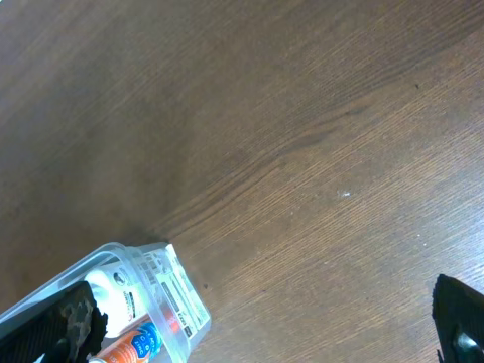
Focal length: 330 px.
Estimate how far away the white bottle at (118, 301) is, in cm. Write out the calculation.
Physical size ~ 5.8 cm
Edges: (105, 265), (128, 327)
Size in pixels = sqrt((128 - 105)**2 + (327 - 265)**2) = 66 px
Distance = focal length * physical size / size in pixels = 330 * 5.8 / 66 = 29.0 cm
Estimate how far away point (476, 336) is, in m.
0.071
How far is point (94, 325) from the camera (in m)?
0.088
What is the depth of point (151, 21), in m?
0.395
